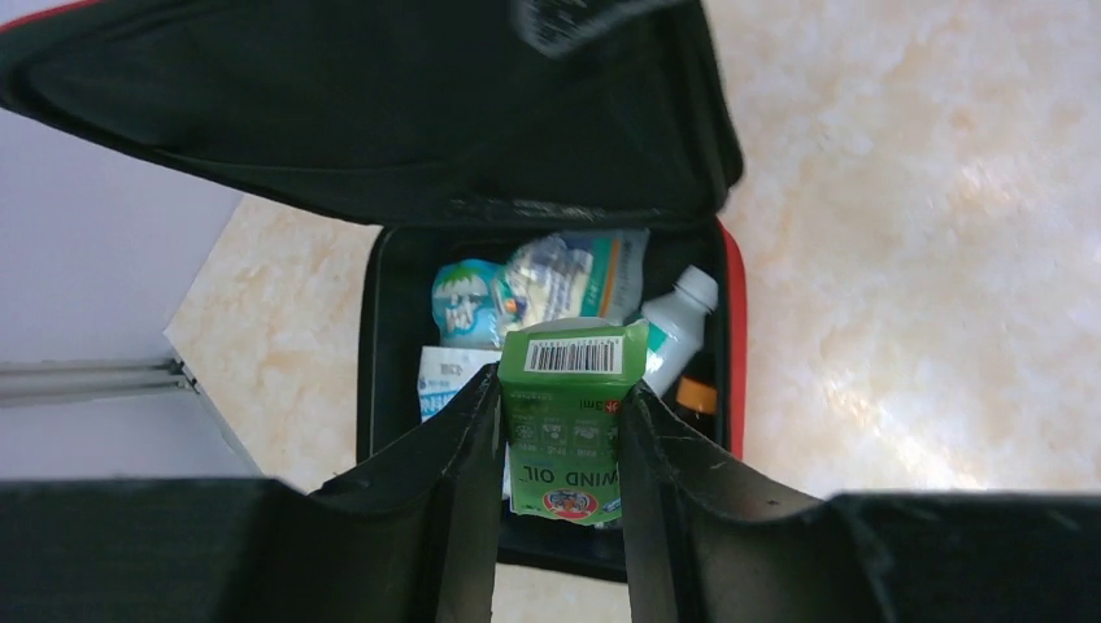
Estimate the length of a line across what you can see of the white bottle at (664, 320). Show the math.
Real size ~ 4.4 cm
Endpoints: (644, 305), (700, 348)
Apparent size = sqrt((700 - 644)**2 + (348 - 305)**2) = 71 px
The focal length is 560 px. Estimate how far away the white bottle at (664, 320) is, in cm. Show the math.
Depth = focal length * real size / apparent size = 560 * 4.4 / 71 = 34.7 cm
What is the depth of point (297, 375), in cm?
54.4
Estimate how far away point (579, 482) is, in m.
0.144
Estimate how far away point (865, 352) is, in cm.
35.2
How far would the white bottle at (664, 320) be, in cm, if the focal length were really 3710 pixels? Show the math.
Depth = focal length * real size / apparent size = 3710 * 4.4 / 71 = 229.9 cm
